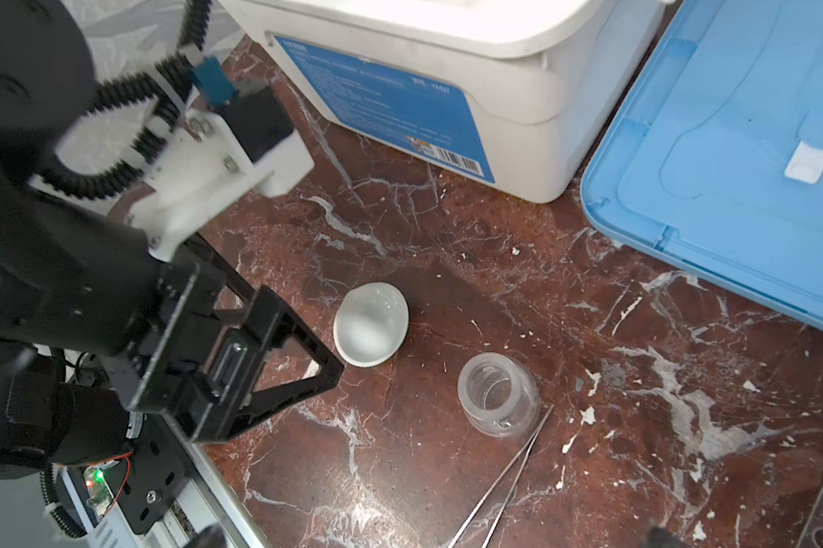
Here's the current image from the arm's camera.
Prompt: With the blue lid as reference, answer right or left: where is the white domed dish at (372,317) in the image?
Response: left

Prompt: Starting at the blue lid in the picture, would you move down or up to reach the white domed dish at (372,317)?
Response: down

